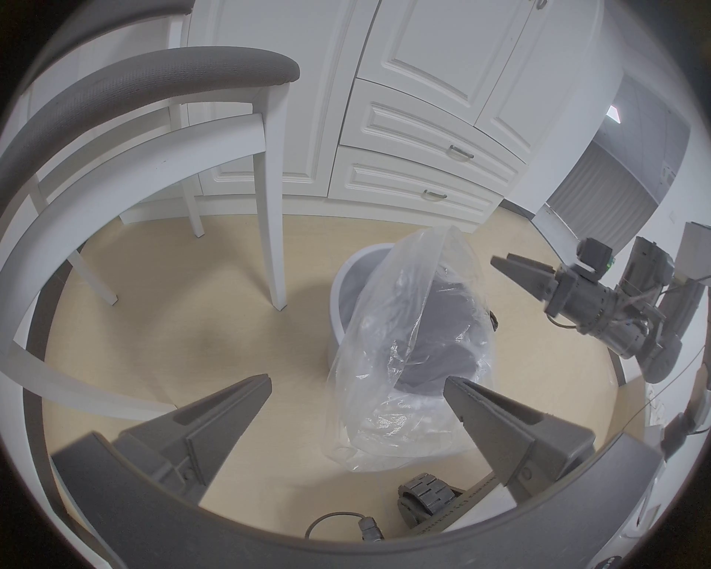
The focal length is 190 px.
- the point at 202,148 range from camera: 106mm
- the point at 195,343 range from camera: 331mm
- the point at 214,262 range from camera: 456mm
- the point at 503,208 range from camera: 1511mm
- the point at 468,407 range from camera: 66mm
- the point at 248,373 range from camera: 339mm
